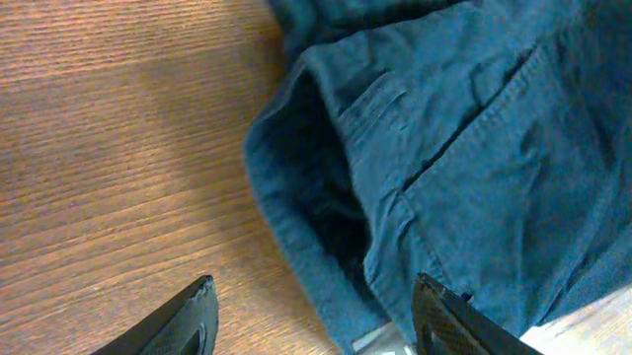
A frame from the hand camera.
Input: Looking at the image, is the blue cloth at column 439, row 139 situated on the gripper's left or right?
Output: right
Input: Checking: how far is the blue cloth from my camera right now, in centimetres?
Output: 21.8 centimeters
